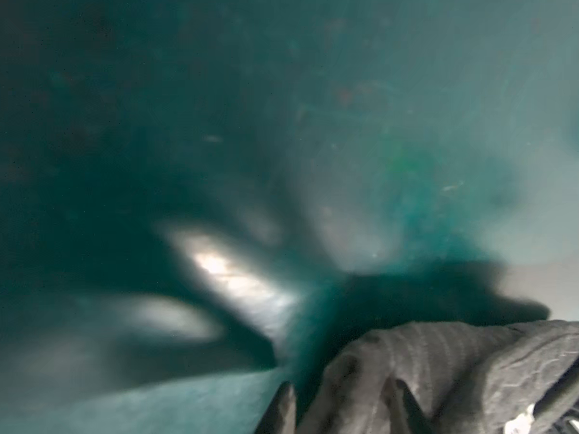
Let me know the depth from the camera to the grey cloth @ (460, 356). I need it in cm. ~11.3 centimeters
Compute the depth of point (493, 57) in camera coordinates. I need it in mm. ~76 millimeters
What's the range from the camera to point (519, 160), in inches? ~4.0 inches
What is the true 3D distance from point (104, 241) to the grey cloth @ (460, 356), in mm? ~118 millimeters
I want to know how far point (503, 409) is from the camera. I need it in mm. ~121 millimeters
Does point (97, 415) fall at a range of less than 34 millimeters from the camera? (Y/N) N
